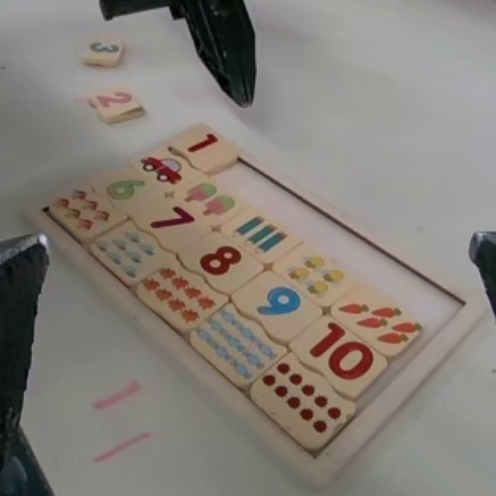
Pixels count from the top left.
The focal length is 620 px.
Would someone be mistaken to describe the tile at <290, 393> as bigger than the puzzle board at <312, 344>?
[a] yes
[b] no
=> [a] yes
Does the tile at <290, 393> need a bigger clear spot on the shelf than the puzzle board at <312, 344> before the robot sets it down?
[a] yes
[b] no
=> [b] no
